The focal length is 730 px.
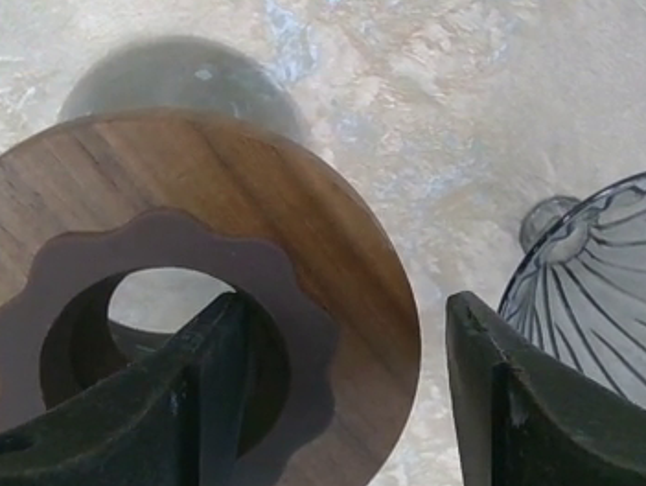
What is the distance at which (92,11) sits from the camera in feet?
0.813

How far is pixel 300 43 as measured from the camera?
259mm

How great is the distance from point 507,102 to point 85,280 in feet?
0.618

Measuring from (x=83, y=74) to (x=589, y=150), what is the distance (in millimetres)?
195

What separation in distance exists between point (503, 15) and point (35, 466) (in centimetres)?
24.2

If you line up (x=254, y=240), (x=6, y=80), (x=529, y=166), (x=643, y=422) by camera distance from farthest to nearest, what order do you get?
(x=529, y=166)
(x=6, y=80)
(x=254, y=240)
(x=643, y=422)

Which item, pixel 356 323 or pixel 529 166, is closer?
pixel 356 323

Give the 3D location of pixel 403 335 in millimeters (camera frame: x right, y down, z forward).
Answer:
(17, 20, 153)

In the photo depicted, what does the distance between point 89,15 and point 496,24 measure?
0.475 ft

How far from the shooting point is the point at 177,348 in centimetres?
11.1

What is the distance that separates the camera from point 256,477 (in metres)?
0.159

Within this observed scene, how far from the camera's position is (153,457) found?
81 millimetres

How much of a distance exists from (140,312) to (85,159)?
169mm

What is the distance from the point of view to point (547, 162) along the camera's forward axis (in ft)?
0.940

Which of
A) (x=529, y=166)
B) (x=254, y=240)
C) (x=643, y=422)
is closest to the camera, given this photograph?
(x=643, y=422)

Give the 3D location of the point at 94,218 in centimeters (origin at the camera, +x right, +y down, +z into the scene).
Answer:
(-4.2, -0.5, 13.5)

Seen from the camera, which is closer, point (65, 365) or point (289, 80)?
point (65, 365)

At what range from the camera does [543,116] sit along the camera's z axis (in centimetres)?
27.9

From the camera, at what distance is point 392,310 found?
0.493 ft

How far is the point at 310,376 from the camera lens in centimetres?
15.3

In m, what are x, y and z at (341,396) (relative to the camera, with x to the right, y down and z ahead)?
(0.004, 0.033, 0.155)

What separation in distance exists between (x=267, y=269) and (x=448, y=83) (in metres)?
0.154

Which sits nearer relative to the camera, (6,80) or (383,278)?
(383,278)
